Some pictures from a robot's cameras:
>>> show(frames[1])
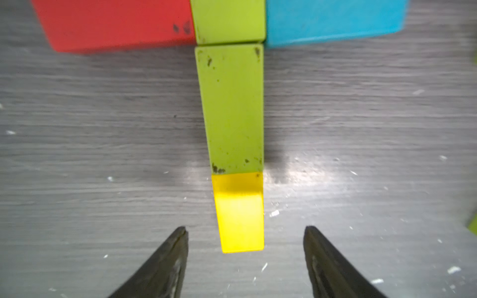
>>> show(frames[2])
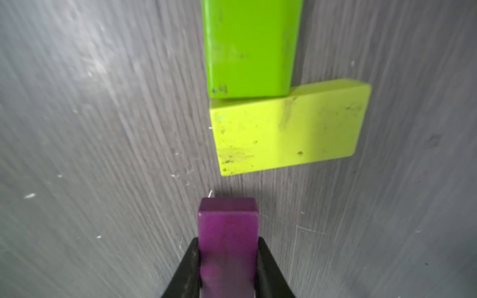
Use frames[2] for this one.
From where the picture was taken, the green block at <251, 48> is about 2 inches away.
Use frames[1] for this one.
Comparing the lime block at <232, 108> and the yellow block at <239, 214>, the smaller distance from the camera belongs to the lime block.
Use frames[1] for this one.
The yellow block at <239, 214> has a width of 1 inch.
